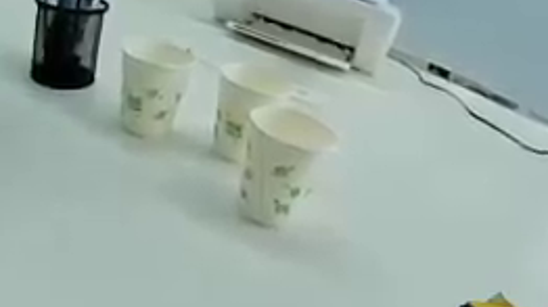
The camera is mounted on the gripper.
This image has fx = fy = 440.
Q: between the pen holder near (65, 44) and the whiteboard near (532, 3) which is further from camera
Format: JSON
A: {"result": "whiteboard"}
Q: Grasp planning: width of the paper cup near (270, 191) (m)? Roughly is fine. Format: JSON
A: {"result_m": 0.06}
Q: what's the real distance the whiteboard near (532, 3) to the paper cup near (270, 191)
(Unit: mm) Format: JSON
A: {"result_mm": 1118}
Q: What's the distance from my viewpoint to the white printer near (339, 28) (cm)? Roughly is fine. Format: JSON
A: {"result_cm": 91}
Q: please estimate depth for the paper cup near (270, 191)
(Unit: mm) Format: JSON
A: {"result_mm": 341}
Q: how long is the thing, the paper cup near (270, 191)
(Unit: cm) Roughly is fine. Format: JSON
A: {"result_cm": 10}
